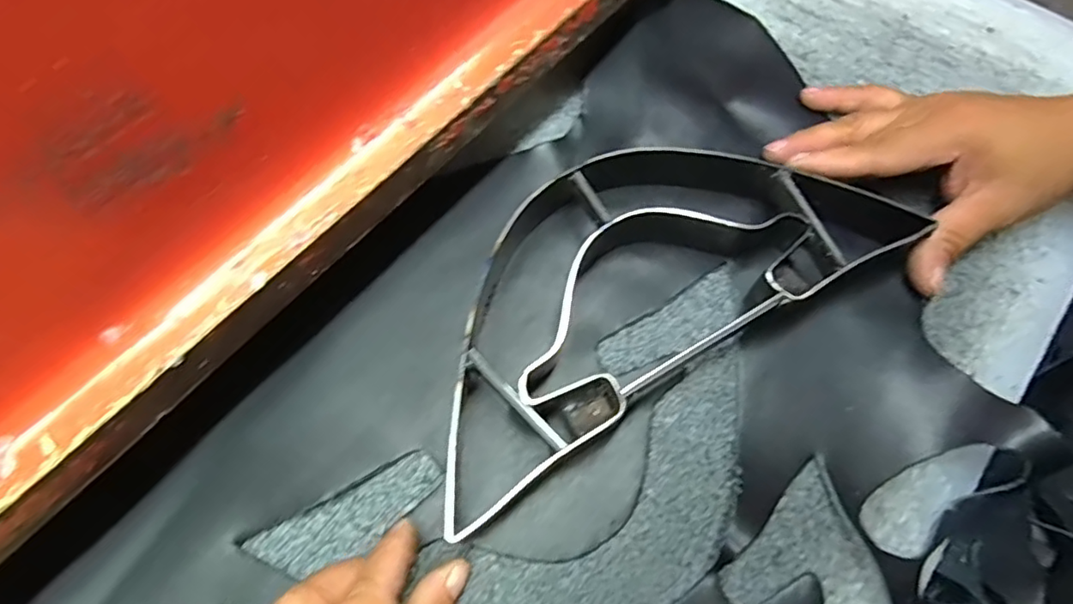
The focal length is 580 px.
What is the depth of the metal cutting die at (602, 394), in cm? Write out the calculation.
Edge pixels: (444, 539), (931, 218)
True size ≈ 29.5 cm
Size in pixels = √((931 - 444)² + (539 - 218)²) = 583 px
Distance = focal length × true size / size in pixels = 580 × 29.5 / 583 = 29.3 cm
